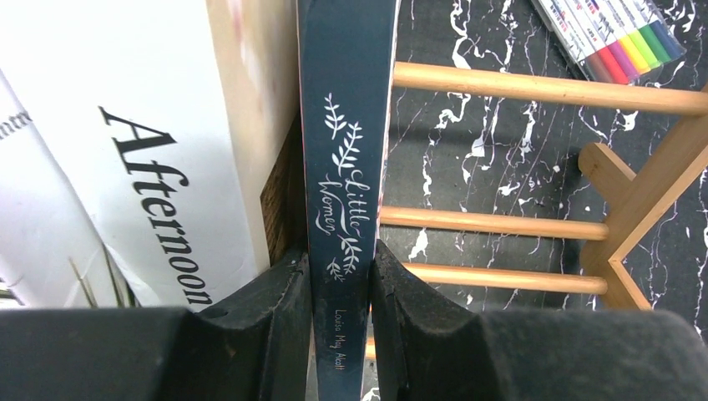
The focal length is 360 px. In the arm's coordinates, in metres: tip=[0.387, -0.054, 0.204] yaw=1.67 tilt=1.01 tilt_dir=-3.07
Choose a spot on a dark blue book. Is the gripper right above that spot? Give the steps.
Dark blue book: pixel (345, 28)
Going straight down, the gripper lands at: (341, 246)
Offset right in the image ≈ -0.003 m
Offset up in the image ≈ 0.045 m
Image right, in the arm's axes = (cos(yaw), sin(yaw)) = (cos(1.67), sin(1.67)) = (-0.099, 0.995)
Image up, in the arm's axes = (-sin(yaw), cos(yaw)) = (-0.995, -0.099)
Move = offset right × image right + offset up × image up = -0.003 × (-0.099, 0.995) + 0.045 × (-0.995, -0.099) = (-0.044, -0.007) m
Goal = tip + move = (0.387, -0.054) + (-0.044, -0.007) = (0.343, -0.061) m
Distance to move = √((-0.044)² + (-0.007)²) = 0.045 m
Lined up (within 0.02 m)? 0.045 ≥ 0.02, so no
